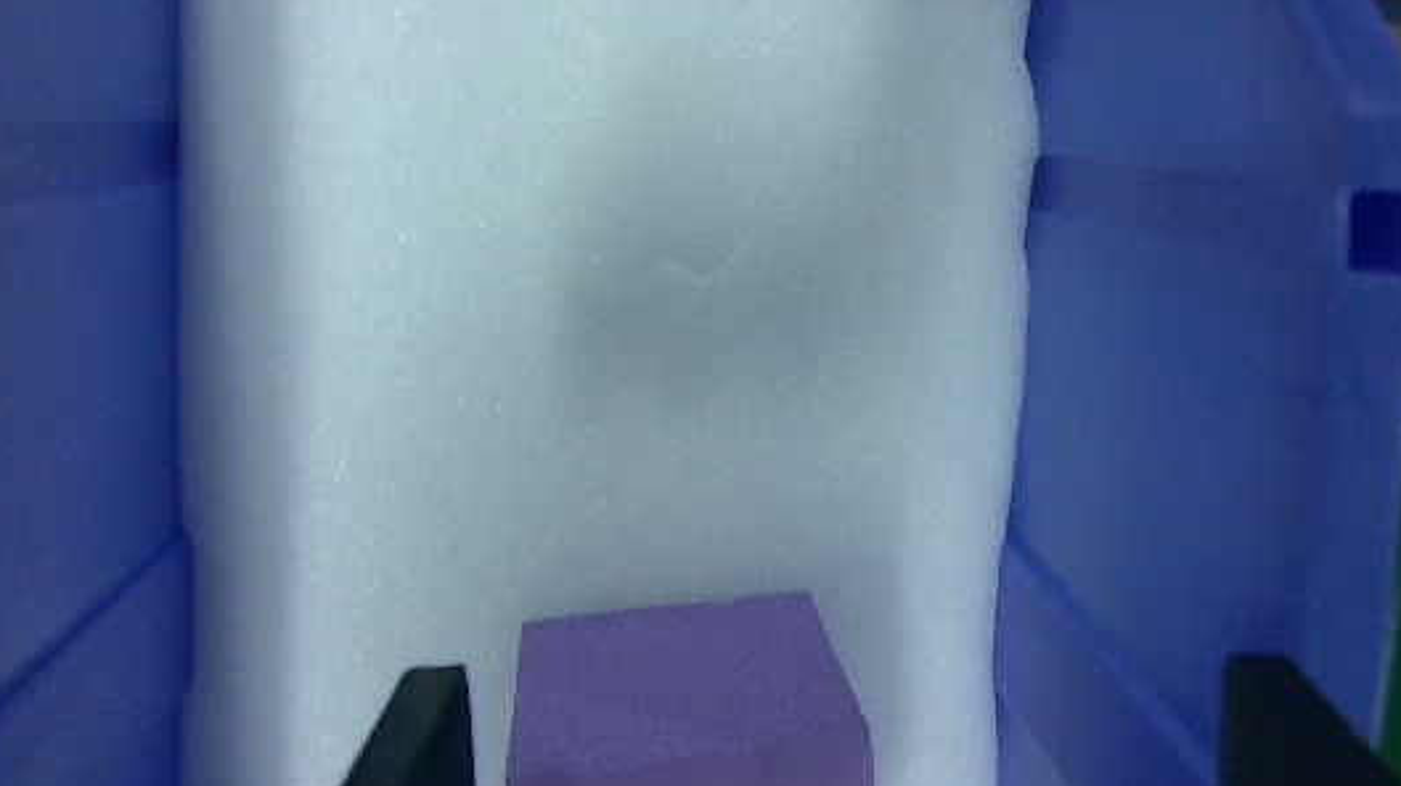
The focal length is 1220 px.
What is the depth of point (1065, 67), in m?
0.238
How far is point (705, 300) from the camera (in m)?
0.257
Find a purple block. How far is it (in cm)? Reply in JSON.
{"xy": [679, 729], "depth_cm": 20.9}
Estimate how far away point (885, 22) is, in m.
0.252
